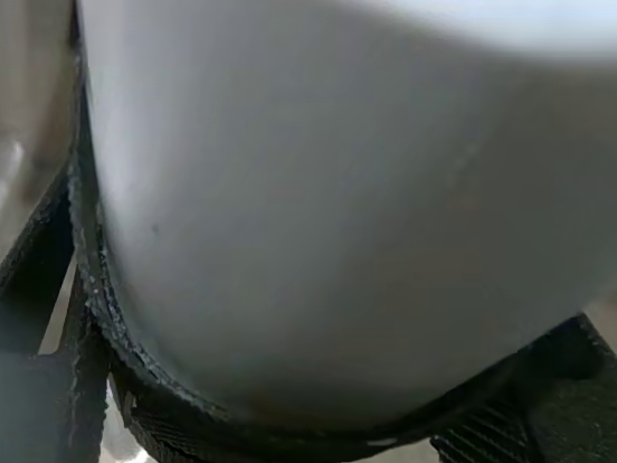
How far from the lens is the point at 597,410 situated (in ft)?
0.27

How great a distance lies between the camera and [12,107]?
1.486ft

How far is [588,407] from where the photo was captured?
0.08 metres

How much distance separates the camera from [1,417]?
0.07m
